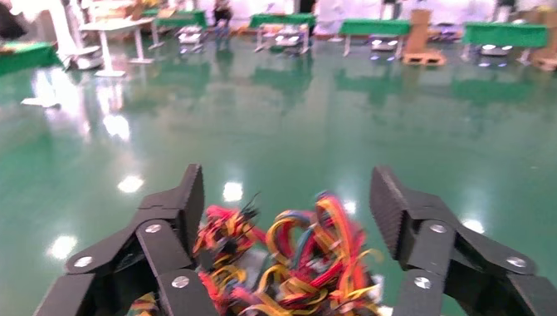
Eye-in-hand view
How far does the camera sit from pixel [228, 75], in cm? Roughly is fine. 474 cm
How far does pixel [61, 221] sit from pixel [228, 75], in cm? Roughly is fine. 317 cm
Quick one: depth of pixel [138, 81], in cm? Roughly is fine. 445 cm
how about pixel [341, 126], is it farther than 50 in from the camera yes
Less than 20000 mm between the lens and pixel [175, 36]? yes
